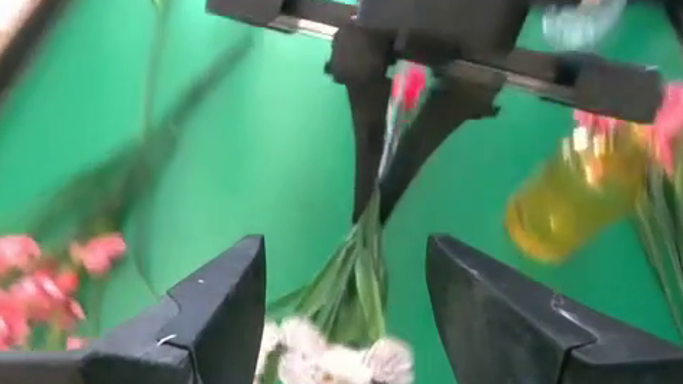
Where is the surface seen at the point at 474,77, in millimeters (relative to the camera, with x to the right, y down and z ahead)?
(53, -47, 192)

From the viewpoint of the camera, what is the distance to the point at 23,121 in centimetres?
38.9

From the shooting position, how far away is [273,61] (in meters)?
0.478

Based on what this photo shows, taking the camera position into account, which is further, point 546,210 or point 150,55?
point 150,55

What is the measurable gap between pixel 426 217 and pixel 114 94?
30.9 centimetres

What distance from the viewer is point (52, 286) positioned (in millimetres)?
297

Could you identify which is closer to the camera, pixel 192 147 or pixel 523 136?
pixel 192 147

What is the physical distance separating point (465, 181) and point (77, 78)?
1.246 feet

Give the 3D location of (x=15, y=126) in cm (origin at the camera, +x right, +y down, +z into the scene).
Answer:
(-28.7, -5.8, 38.5)

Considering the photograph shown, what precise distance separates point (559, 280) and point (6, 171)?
0.470 metres

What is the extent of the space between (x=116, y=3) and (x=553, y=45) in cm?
50.5

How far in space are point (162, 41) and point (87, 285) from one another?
0.865 ft

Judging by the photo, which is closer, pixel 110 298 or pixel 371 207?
pixel 371 207

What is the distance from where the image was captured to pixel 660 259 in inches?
17.03

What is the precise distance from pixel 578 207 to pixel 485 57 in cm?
20.9

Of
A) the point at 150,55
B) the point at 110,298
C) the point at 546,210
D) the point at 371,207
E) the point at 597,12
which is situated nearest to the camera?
the point at 371,207

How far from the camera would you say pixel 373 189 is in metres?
0.210

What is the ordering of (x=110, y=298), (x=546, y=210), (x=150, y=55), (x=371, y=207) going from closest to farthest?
1. (x=371, y=207)
2. (x=110, y=298)
3. (x=546, y=210)
4. (x=150, y=55)

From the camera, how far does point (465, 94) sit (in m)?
0.196

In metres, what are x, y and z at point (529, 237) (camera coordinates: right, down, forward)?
(0.154, 0.037, 0.402)

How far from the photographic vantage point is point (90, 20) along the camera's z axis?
462mm

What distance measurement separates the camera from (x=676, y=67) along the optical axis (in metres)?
0.586

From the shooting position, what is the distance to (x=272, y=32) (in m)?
0.499
